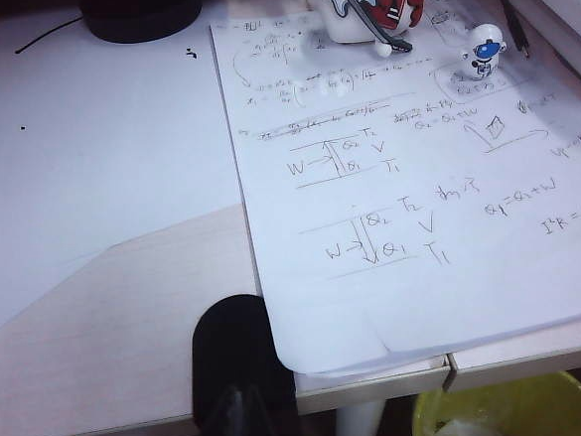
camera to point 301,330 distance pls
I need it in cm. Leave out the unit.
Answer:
19.3
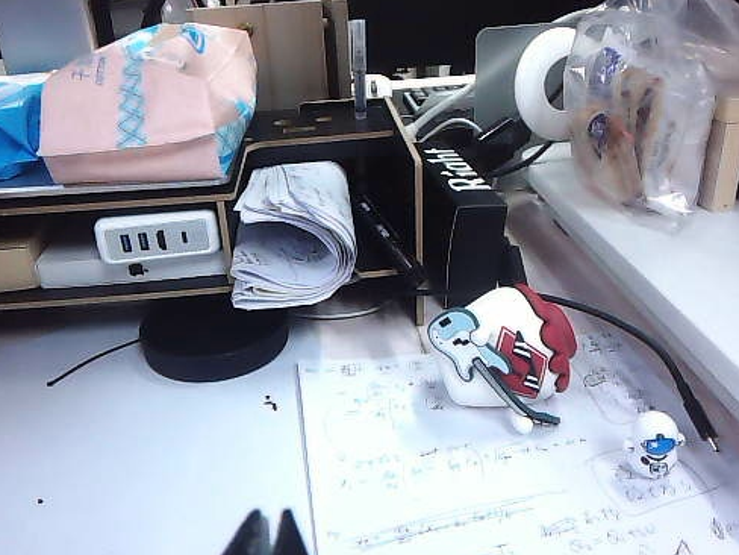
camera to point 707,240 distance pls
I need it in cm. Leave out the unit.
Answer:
47.2
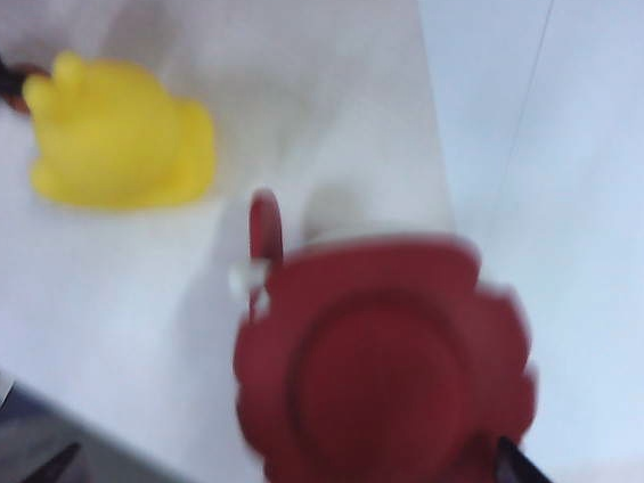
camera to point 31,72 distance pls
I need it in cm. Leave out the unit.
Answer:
16.8
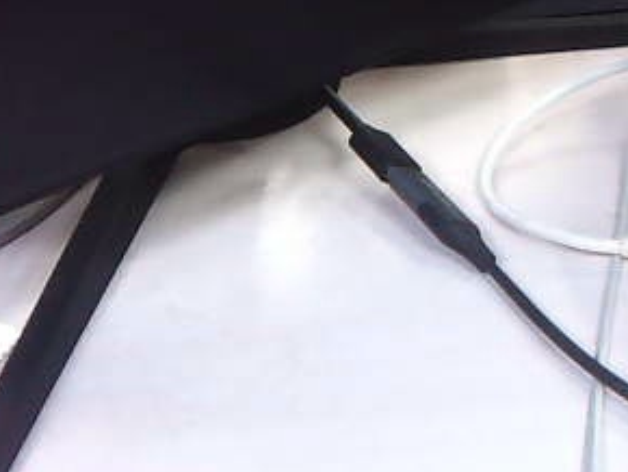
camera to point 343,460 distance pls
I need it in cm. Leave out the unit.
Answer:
29.5
